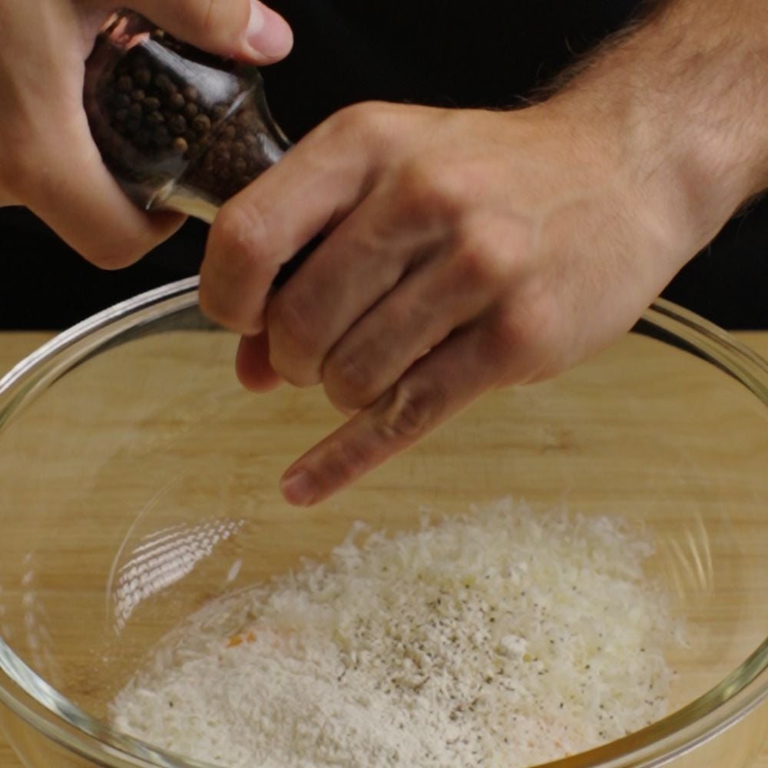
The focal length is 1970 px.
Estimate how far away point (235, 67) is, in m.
0.561
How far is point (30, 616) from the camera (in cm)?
64.7
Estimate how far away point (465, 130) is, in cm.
57.4
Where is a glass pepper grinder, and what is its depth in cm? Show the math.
Location: (176, 118)
Opposite edges: (94, 46), (248, 183)
Size in the image = sqrt((248 - 94)^2 + (183 - 46)^2) = 206 px
Physical size ≈ 5.8 cm
Distance = focal length * physical size / size in the image = 1970 * 5.8 / 206 = 55.5 cm
